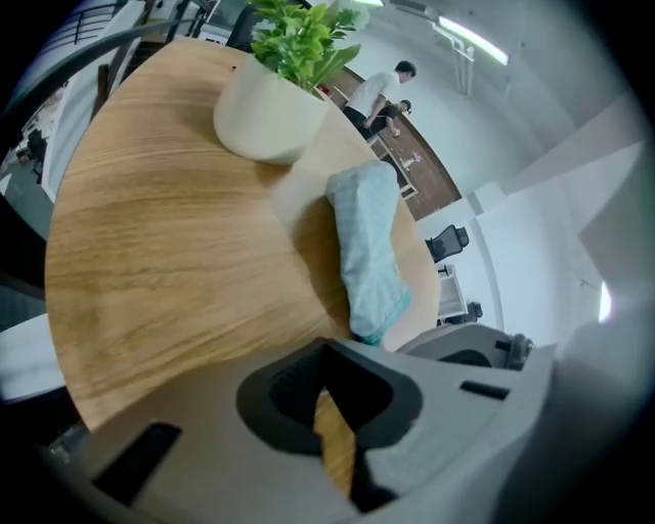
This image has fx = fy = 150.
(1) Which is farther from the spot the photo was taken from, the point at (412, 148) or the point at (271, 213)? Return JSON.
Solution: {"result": "point at (412, 148)"}
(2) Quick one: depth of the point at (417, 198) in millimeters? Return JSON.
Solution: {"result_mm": 2879}
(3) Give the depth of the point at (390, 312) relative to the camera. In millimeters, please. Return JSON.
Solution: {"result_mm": 157}
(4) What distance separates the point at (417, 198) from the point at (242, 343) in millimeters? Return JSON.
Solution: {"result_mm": 3726}
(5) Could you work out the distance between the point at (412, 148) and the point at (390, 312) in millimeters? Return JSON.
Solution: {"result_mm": 3837}
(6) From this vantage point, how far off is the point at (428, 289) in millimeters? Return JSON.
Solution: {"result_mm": 372}
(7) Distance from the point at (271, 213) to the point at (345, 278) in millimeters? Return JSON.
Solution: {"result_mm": 86}
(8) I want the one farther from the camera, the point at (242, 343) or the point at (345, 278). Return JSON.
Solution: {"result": "point at (345, 278)"}
